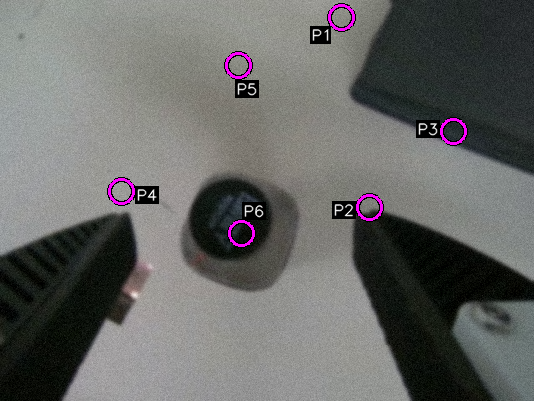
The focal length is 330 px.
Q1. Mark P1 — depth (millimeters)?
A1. The camera sees mark P1 at a depth of 357 millimetres.

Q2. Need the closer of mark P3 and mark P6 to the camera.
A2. When mark P3 and mark P6 are compared by distance to the camera, the closer is mark P6.

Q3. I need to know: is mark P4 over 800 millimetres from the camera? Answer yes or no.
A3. no

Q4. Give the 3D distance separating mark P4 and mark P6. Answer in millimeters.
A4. The distance separating mark P4 and mark P6 is roughly 217 millimetres.

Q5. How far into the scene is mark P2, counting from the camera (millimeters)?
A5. From the viewpoint of this photo, mark P2 is 316 millimetres away.

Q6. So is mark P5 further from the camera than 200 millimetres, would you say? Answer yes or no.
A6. yes

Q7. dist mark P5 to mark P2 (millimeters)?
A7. The real-world distance between mark P5 and mark P2 is approximately 199 millimetres.

